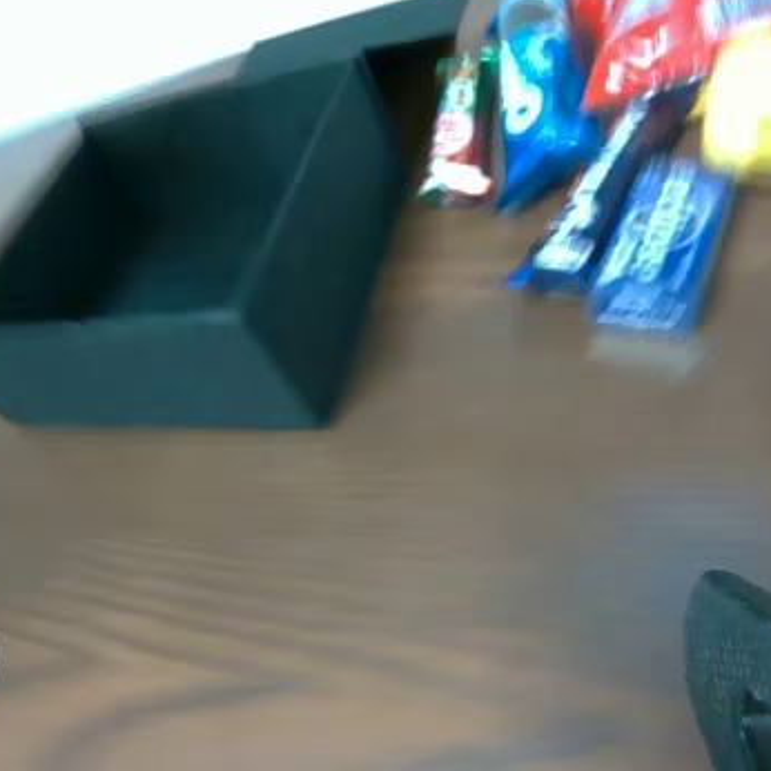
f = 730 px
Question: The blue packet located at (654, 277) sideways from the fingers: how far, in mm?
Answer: For the blue packet located at (654, 277): 122 millimetres to the right.

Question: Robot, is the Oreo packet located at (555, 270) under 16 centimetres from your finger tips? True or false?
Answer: False

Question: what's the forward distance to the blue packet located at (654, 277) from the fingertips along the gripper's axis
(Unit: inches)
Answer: About 7.4 inches, forward only.

